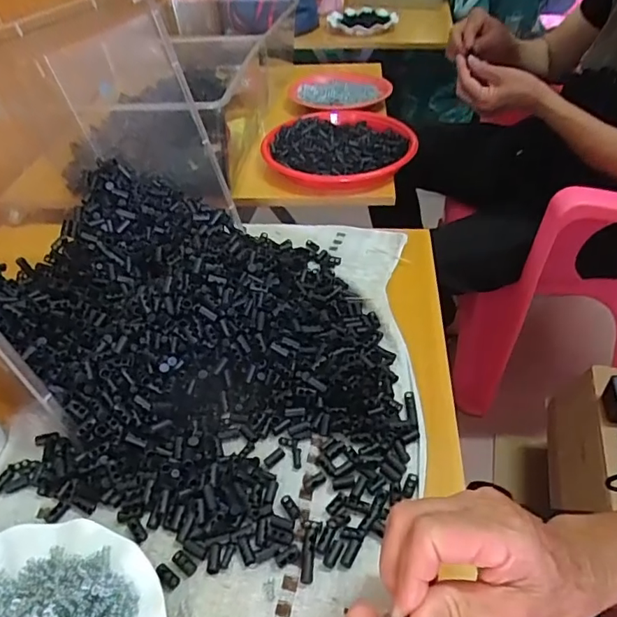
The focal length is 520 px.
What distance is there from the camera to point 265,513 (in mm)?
398

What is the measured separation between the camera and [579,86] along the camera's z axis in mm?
818

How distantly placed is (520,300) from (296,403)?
56.1cm

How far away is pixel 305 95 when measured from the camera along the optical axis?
1001 mm

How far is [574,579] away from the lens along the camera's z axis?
26.7 centimetres

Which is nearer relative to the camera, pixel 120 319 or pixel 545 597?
pixel 545 597

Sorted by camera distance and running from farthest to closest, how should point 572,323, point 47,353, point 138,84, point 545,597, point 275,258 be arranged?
1. point 572,323
2. point 138,84
3. point 275,258
4. point 47,353
5. point 545,597

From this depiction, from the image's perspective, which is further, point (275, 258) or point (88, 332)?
point (275, 258)

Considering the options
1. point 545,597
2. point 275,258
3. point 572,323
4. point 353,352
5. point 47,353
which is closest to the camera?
point 545,597

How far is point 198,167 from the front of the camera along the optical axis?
800mm

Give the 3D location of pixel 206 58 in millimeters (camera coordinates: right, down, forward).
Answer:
(-216, -531, 1109)

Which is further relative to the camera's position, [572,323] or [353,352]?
[572,323]

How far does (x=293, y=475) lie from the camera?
1.403 feet

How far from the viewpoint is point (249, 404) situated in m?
0.468

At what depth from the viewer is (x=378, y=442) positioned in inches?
17.16

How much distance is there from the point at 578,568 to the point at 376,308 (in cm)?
32.4

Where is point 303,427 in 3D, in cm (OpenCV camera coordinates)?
(-0.4, 10.4, 45.5)

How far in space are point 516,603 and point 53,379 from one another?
1.203ft

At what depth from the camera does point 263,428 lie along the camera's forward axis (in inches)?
17.84

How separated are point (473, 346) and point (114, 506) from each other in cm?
76.9

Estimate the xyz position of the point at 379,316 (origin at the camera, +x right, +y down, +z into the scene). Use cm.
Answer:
(7.6, 0.8, 54.7)

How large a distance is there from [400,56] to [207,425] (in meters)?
1.300

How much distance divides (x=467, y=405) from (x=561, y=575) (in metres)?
0.796
